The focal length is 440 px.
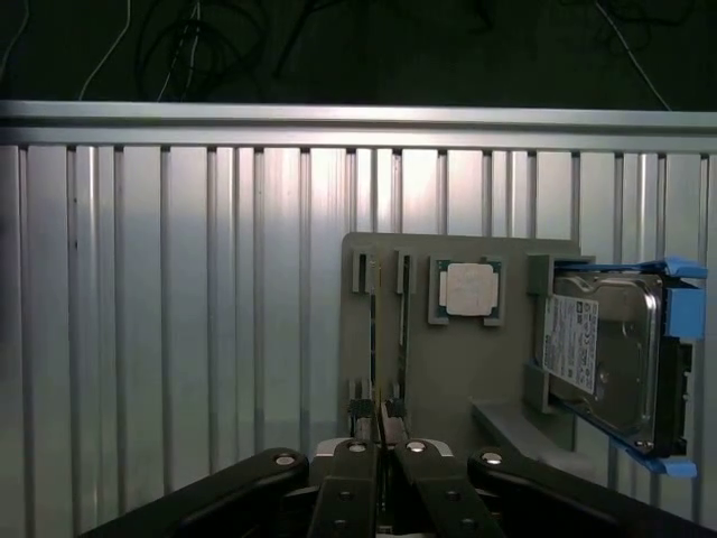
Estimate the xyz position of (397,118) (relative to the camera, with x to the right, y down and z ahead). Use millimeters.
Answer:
(35, -135, 382)

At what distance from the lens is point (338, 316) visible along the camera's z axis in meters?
0.380

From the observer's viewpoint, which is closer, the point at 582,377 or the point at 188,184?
the point at 582,377

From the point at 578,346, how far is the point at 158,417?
0.344 metres

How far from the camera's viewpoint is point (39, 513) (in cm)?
37.8

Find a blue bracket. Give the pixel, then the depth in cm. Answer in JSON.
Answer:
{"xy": [686, 313], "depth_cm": 23.1}

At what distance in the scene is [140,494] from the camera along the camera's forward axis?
0.382 meters

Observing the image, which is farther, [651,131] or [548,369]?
[651,131]

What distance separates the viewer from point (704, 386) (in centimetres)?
40.0

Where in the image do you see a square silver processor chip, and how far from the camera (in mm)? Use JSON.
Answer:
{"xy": [467, 289], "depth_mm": 366}

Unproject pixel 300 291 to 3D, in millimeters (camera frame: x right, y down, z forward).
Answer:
(-49, 15, 383)

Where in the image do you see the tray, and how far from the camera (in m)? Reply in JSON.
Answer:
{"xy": [448, 371], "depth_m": 0.379}

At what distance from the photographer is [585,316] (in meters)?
0.300

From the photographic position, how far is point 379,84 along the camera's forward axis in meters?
1.210

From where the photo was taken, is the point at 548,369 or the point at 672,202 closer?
the point at 548,369

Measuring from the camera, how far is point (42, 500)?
14.89 inches

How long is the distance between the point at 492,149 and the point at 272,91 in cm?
96.6

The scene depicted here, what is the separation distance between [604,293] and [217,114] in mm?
329

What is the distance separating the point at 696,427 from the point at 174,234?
50.2 centimetres

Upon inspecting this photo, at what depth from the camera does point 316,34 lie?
120.5 cm
